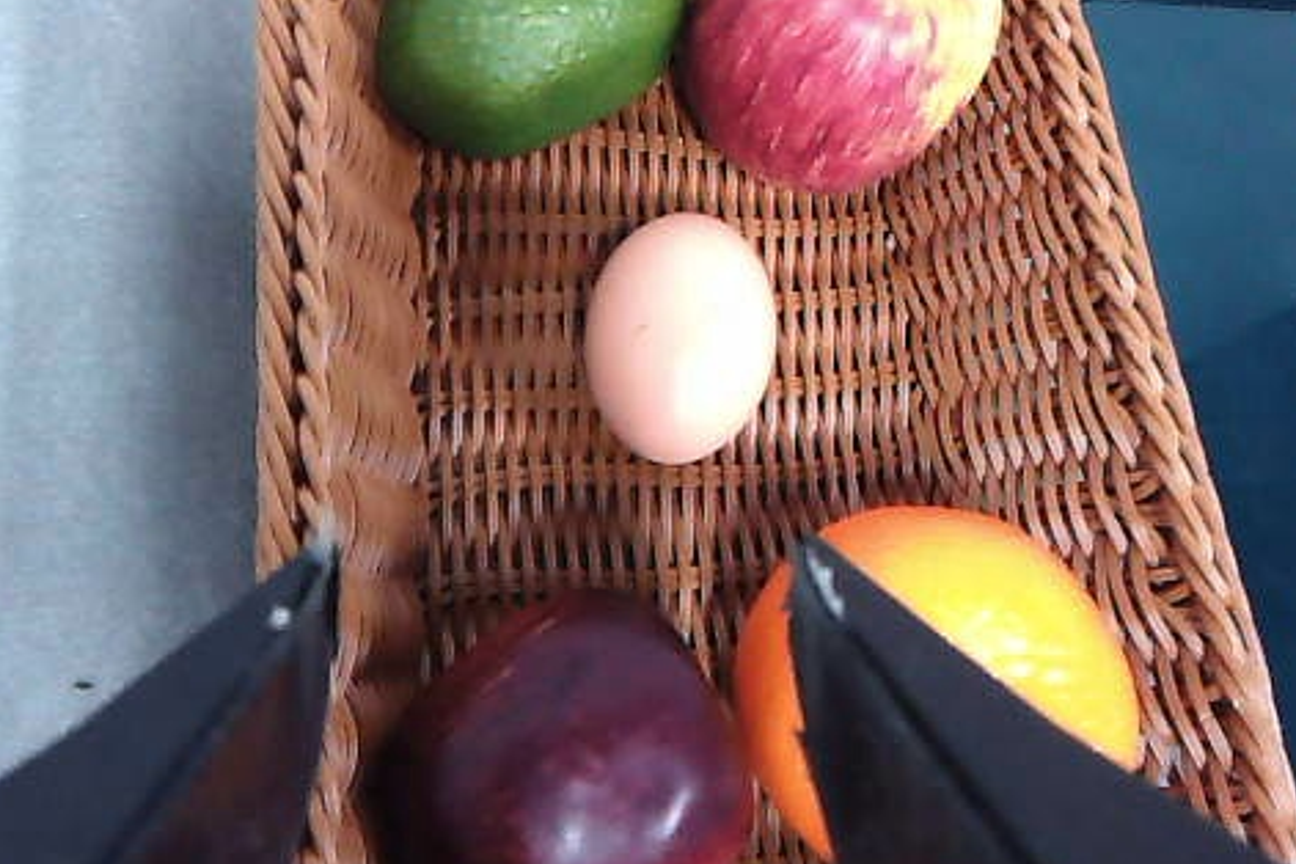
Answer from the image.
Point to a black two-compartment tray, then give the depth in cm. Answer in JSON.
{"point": null, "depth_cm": null}
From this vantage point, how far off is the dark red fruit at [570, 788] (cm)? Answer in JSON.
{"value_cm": 21.4}
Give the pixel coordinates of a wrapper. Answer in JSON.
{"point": null}
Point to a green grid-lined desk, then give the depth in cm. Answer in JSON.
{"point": null, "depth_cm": null}
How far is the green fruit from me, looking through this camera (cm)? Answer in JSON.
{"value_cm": 27.8}
